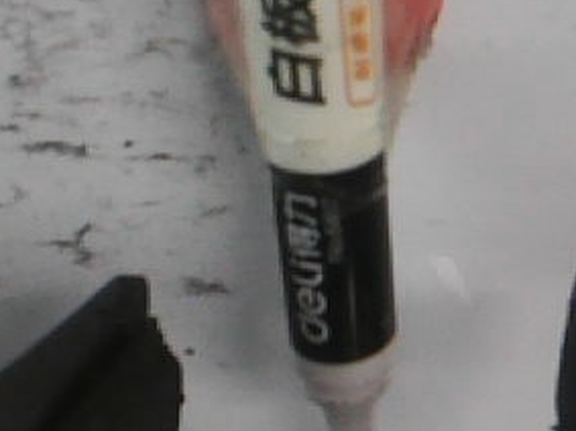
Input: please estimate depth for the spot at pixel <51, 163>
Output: The spot at pixel <51, 163> sits about 14.5 cm away.
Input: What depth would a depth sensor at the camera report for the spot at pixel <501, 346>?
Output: That's 16.0 cm.
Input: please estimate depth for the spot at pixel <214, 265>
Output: 15.4 cm from the camera.
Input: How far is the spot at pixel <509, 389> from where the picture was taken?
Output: 16.4 cm, roughly.
